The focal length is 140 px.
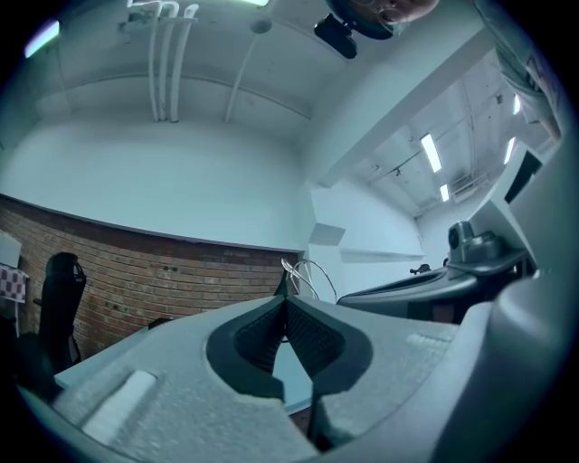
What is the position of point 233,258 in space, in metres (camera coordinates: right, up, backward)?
(-0.451, -0.231, -1.073)

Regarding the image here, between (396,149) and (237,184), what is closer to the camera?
(237,184)

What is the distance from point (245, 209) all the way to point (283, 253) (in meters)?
0.55

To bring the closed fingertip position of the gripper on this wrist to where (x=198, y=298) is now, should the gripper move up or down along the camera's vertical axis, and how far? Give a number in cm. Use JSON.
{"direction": "down", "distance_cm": 44.6}

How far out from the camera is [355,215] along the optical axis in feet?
6.69

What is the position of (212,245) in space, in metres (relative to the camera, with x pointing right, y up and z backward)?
(-0.618, -0.123, -1.020)

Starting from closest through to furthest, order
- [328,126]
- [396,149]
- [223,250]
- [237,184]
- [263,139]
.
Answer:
[223,250] < [237,184] < [328,126] < [263,139] < [396,149]

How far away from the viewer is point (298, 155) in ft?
6.18

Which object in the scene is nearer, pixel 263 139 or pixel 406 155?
pixel 263 139

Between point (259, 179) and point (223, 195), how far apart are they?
437mm

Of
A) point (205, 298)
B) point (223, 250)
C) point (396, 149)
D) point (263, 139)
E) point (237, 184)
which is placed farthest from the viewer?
point (396, 149)

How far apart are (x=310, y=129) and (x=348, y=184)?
1.22 metres

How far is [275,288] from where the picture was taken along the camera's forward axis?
45.06 inches

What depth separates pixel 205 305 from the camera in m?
0.83

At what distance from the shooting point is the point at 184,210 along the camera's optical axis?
880mm

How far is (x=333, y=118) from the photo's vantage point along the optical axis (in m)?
1.24

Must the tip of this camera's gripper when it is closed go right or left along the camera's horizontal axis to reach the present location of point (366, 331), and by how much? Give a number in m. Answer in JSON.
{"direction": "right", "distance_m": 0.028}

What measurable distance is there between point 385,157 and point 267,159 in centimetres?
241.0

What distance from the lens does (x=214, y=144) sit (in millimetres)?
1241

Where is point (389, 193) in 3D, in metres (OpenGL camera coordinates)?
(2.825, 1.047, -3.243)

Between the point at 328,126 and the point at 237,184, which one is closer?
the point at 237,184

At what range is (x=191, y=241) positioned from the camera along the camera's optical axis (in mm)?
946

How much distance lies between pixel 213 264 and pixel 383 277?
2.59m

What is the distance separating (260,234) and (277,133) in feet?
5.40

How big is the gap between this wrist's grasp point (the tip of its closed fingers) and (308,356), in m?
0.05

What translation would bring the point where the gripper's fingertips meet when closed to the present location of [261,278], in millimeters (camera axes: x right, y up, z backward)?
(-236, -357, -1014)

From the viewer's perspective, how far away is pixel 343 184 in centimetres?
224.5
